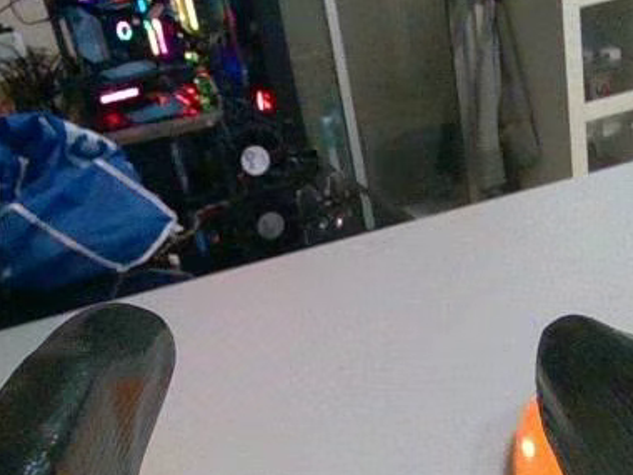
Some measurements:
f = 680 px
the surface at (x=137, y=64) depth estimate: 123 cm
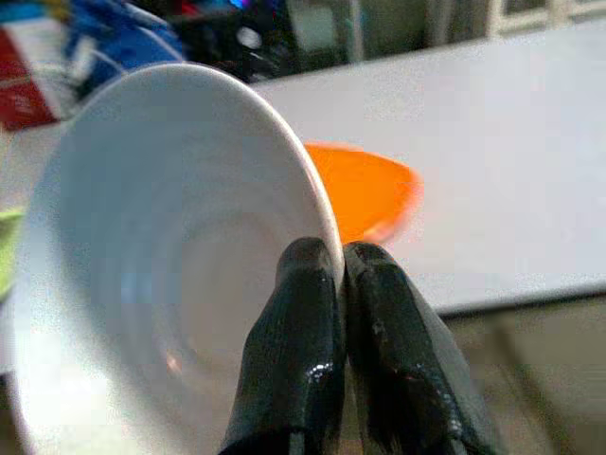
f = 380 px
the white bowl at (x=169, y=245) depth estimate: 16 cm
